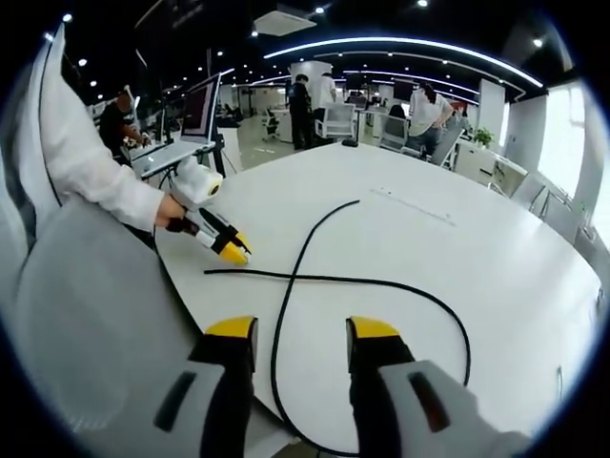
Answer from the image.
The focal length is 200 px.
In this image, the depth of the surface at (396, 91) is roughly 245.2 centimetres.
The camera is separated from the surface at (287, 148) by 383.2 centimetres.
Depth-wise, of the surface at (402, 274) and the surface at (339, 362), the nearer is the surface at (339, 362).
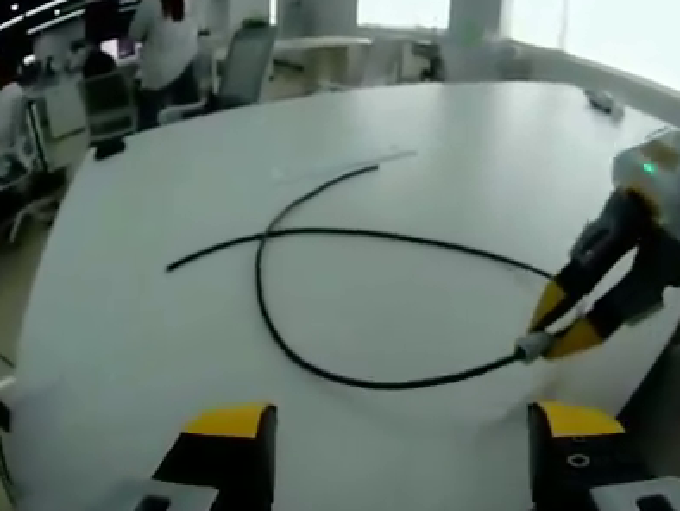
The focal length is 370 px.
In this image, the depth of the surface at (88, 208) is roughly 58.7 centimetres.
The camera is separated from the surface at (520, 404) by 26.5 centimetres.
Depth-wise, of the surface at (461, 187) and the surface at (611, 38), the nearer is the surface at (461, 187).
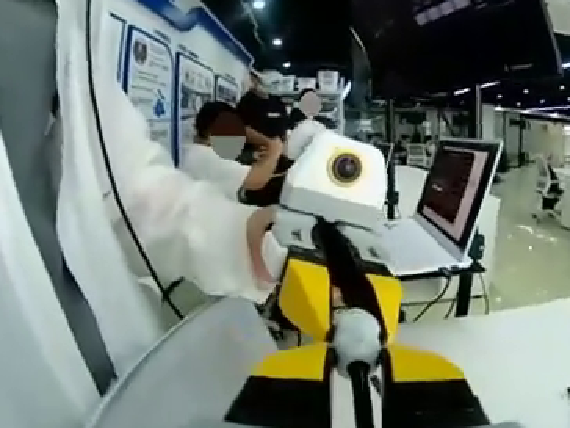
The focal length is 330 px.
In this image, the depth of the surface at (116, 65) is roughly 164.6 centimetres.
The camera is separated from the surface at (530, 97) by 424.3 centimetres.
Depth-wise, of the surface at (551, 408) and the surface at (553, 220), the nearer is the surface at (551, 408).
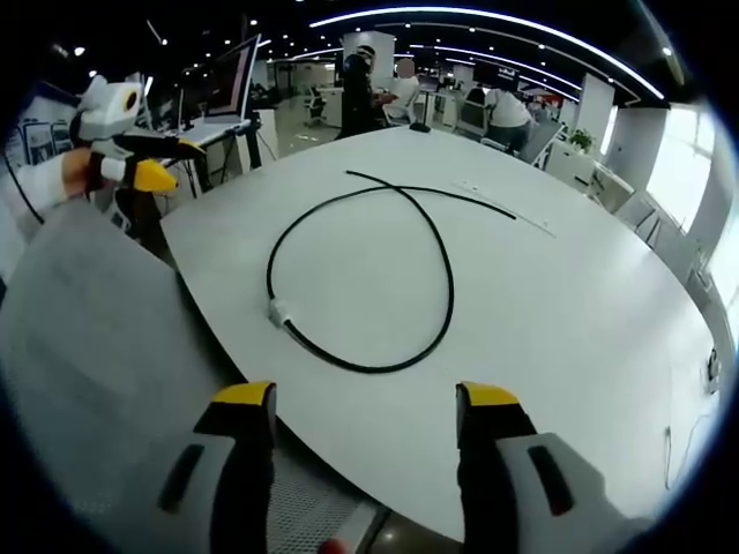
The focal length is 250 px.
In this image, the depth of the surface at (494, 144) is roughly 127.3 centimetres.
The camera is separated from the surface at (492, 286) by 31.7 centimetres.
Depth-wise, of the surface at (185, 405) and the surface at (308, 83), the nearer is the surface at (185, 405).
